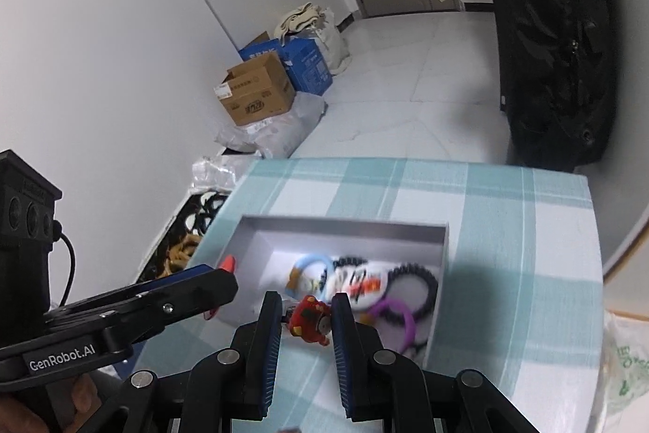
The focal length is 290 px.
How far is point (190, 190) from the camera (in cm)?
114.1
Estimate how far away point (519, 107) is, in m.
0.320
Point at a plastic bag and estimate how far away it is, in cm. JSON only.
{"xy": [275, 137], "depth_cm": 106.0}
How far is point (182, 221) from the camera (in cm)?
108.1
